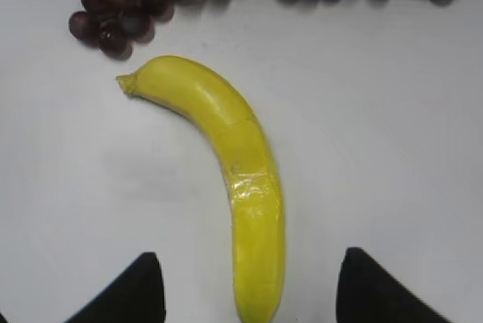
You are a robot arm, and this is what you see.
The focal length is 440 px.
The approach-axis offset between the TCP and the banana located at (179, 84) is 16.9 centimetres.
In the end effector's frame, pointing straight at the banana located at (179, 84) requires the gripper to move up.
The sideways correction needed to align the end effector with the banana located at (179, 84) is 4.1 centimetres to the left.
